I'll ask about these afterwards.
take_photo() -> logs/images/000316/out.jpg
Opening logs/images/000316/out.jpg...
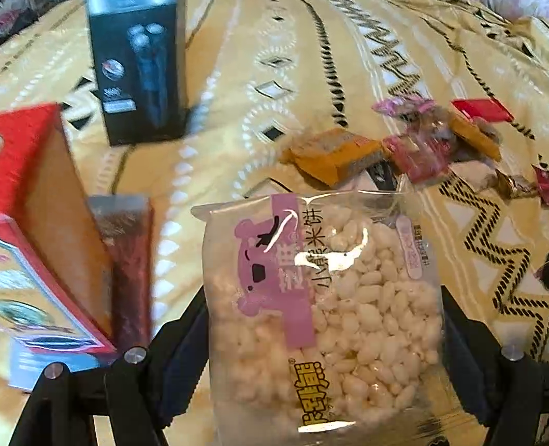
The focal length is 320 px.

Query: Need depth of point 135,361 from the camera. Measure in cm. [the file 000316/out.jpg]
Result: 7.4 centimetres from the camera.
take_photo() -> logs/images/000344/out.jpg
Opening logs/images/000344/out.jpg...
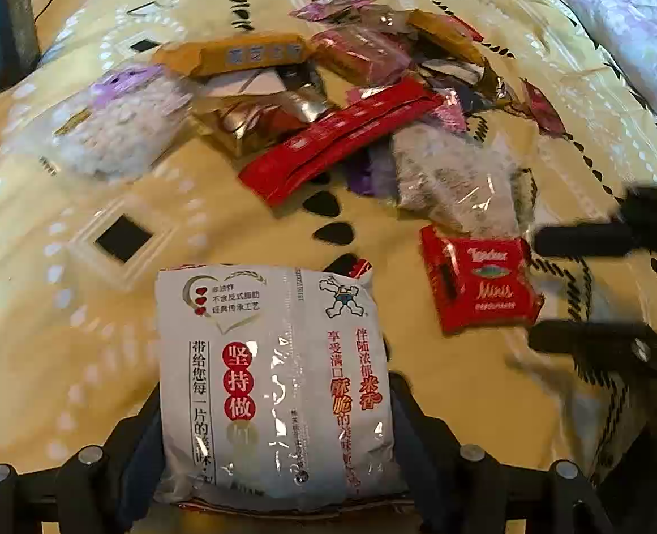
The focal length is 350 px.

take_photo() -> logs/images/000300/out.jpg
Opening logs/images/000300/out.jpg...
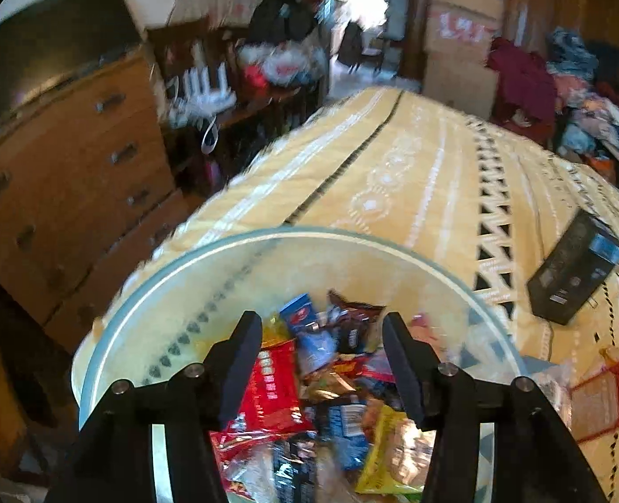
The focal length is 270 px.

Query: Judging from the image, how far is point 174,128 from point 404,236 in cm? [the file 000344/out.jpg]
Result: Straight line: 12.8 centimetres.
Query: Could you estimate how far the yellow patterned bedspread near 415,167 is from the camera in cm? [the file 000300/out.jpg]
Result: 57.7 centimetres from the camera.
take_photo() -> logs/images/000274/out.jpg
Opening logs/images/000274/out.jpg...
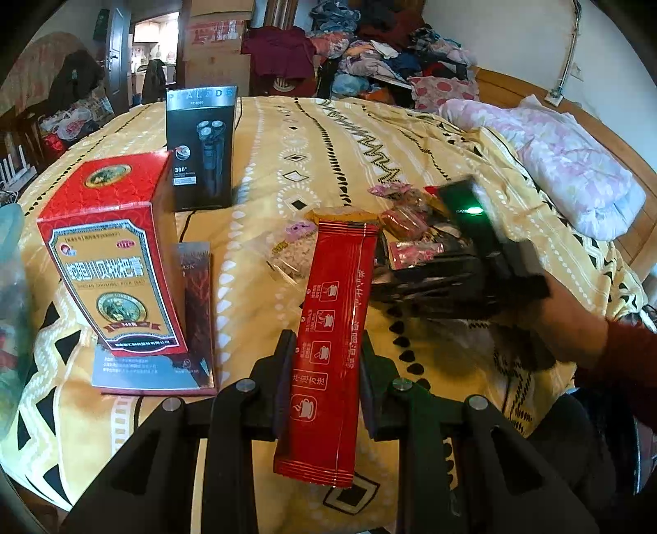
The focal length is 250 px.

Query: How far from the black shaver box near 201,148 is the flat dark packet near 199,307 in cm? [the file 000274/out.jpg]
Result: I get 21.9 centimetres.
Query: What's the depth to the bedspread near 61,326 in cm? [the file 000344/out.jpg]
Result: Around 10.3 centimetres.
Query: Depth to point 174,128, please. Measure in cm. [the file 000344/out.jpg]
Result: Looks like 15.6 centimetres.
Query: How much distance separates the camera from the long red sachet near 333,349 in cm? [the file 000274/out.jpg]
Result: Somewhere near 10.2 centimetres.
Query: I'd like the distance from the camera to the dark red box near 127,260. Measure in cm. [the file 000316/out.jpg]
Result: 23.6 centimetres from the camera.
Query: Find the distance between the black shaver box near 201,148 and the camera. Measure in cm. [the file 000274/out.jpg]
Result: The camera is 28.2 centimetres from the black shaver box near 201,148.
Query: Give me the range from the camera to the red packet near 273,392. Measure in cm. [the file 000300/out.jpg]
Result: Roughly 20.2 centimetres.
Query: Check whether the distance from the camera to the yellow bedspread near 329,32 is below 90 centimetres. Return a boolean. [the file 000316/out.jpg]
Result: True
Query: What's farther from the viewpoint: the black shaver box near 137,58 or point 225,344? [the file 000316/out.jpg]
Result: The black shaver box near 137,58 is more distant.
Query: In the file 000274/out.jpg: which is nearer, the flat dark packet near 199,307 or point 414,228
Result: Looks like the flat dark packet near 199,307.
